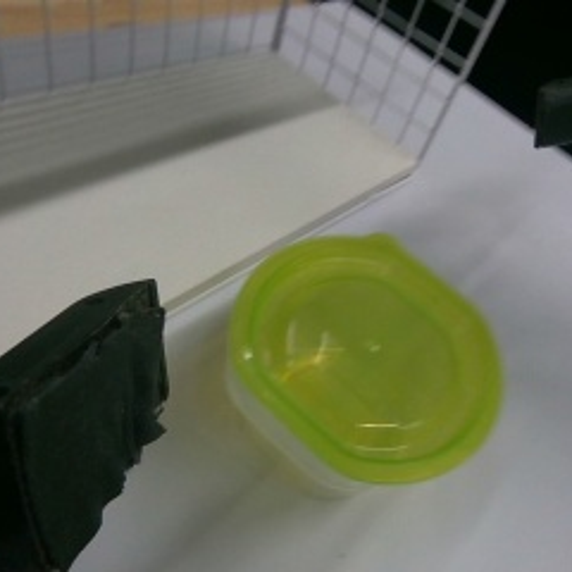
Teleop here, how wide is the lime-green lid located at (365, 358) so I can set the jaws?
I'd estimate 10.2cm.
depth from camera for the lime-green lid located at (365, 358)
That's 19.4cm.
